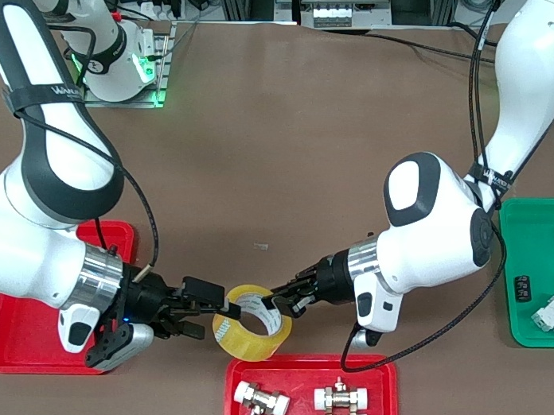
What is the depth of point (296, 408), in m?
1.03
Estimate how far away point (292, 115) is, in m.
1.25
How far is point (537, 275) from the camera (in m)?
1.12
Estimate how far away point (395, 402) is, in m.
1.02
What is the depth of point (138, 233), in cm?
115.9
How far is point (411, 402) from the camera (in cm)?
103.8
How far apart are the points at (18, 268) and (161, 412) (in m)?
0.54
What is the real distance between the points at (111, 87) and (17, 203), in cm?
77.1
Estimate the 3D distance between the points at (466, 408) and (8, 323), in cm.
96.0
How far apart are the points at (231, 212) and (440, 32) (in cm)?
72.4
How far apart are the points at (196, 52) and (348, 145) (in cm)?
47.1
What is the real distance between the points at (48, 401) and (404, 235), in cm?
81.7
